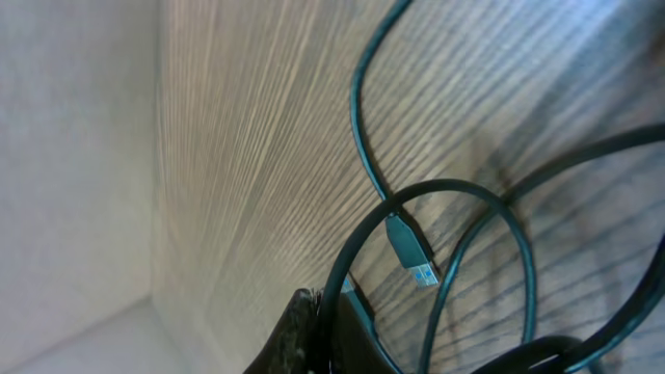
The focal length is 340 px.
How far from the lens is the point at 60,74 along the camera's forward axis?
0.274m

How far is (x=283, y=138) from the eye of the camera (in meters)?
0.225

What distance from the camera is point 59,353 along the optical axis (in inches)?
30.25

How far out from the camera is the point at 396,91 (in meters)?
0.154

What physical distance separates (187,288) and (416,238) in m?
0.484

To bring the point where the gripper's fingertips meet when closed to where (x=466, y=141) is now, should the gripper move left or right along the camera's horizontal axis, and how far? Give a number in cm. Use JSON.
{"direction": "right", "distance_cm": 5.7}

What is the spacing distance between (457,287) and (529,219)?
5.5 cm

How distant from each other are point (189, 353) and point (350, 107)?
2.554ft

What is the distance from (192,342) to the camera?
2.225 feet

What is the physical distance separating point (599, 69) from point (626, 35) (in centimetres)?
1.0

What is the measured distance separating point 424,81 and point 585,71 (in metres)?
0.056

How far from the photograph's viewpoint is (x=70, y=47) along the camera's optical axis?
0.860 feet

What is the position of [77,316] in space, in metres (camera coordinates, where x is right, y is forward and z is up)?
(-0.523, 0.692, -0.272)

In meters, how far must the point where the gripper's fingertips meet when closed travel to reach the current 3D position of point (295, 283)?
0.199

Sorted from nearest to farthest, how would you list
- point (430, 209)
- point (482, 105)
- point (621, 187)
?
point (621, 187)
point (482, 105)
point (430, 209)

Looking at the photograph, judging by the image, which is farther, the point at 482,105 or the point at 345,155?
the point at 345,155

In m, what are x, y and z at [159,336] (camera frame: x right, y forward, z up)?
(-0.448, 0.880, -0.397)

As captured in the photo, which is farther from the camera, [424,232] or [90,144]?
[90,144]

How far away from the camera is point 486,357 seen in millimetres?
174

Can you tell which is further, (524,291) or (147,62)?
(147,62)

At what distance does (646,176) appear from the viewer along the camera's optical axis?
0.105 m

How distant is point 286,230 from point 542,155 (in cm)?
18.7

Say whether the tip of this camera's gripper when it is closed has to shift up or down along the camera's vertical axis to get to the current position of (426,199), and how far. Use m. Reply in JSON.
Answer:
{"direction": "up", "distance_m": 0.028}

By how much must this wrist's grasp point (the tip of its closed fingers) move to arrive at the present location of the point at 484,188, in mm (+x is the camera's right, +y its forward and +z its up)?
(65, 46, 33)

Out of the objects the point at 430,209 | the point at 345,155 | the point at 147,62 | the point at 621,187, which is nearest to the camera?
the point at 621,187

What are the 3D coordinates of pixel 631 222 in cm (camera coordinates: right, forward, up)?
(10.1, 11.2, -1.3)

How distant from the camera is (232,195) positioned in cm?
30.8
